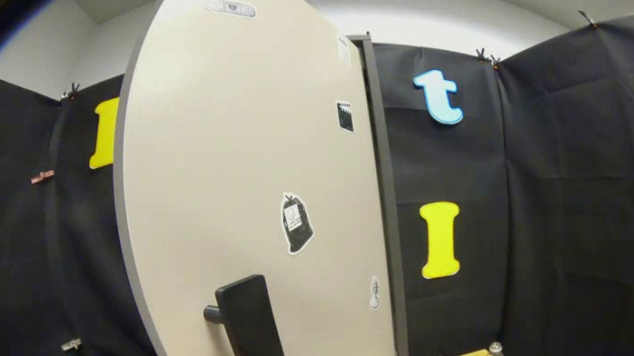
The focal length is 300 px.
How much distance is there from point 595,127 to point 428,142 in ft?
1.877

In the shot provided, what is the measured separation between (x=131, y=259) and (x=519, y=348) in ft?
4.210

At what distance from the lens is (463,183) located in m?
0.942

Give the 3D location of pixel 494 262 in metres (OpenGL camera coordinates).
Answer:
(0.645, -0.327, -0.904)

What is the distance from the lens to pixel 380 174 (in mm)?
405

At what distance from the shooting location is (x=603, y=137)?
574 millimetres

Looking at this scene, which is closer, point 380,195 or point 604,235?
point 380,195

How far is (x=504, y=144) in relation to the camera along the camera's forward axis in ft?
3.231

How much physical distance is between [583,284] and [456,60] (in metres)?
1.053

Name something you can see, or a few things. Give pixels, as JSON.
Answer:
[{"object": "door handle", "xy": [260, 351]}]

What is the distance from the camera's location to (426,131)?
3.149 ft

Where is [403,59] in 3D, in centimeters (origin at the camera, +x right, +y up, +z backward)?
(29.0, 52.2, -100.2)

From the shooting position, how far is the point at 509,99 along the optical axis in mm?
983

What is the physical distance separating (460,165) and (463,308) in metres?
0.593

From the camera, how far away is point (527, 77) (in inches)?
34.50

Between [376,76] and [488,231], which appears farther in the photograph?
[488,231]

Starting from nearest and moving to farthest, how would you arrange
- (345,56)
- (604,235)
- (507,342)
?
(345,56), (604,235), (507,342)

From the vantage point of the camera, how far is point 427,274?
882mm
